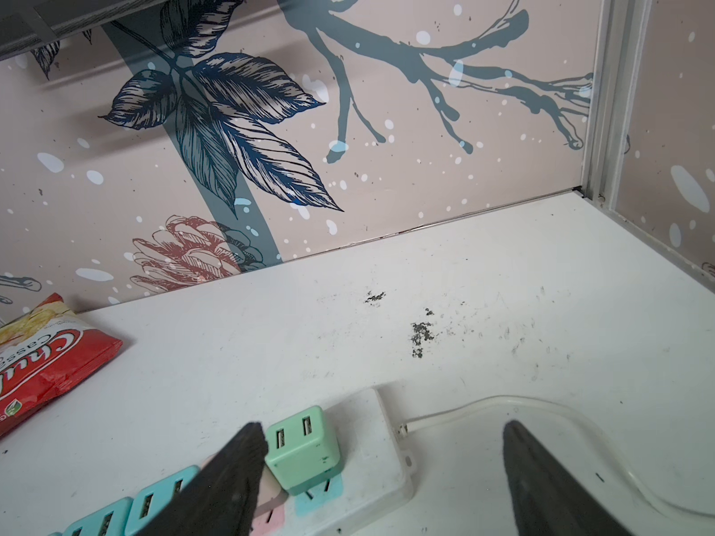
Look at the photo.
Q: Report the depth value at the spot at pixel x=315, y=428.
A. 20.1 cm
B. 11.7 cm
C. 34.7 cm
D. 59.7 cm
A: A.
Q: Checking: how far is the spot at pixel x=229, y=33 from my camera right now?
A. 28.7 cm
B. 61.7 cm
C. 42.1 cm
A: C.
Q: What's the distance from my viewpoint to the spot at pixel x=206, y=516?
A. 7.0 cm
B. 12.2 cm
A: A.
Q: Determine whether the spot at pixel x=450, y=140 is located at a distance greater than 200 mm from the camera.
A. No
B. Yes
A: B.
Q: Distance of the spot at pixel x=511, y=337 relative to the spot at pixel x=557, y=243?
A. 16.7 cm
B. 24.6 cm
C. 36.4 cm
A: A.
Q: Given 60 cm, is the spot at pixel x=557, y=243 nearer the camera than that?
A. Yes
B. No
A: A.
